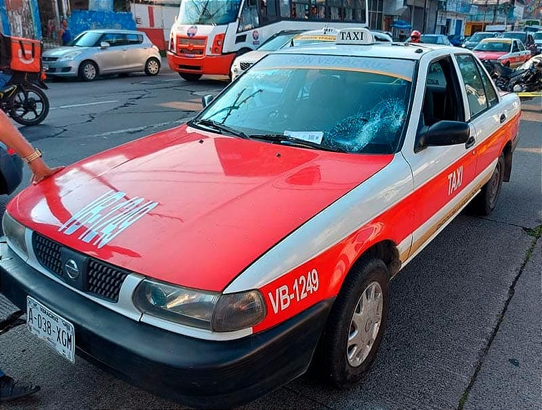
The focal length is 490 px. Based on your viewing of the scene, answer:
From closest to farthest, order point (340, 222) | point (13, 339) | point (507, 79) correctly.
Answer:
1. point (340, 222)
2. point (13, 339)
3. point (507, 79)

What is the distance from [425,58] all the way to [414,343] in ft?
6.34

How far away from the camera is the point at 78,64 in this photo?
1502 cm

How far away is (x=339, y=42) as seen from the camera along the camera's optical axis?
415 cm

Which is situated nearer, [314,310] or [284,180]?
[314,310]

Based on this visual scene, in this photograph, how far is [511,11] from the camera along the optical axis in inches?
2478

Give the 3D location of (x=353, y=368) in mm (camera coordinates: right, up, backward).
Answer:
(429, -842, -2523)

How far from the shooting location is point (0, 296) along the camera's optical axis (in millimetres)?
3350

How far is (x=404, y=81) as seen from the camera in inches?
127

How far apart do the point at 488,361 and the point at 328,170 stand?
145cm

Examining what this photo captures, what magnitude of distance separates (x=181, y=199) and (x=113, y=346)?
2.43 ft

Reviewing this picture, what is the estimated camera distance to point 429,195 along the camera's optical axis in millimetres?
3092

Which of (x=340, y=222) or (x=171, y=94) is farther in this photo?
(x=171, y=94)

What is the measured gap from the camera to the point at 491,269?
393 centimetres

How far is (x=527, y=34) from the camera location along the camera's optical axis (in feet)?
81.0

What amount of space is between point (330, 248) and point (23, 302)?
148 cm

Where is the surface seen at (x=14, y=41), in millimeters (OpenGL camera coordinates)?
(-4022, 2555, -7656)

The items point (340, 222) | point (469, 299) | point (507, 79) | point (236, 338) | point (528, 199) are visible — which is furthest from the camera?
point (507, 79)

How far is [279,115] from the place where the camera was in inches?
132

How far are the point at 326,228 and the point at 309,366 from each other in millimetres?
728

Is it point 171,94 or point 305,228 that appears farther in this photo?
point 171,94

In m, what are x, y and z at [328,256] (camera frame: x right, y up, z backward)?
(0.26, -0.23, -2.17)

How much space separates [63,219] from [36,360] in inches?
38.3
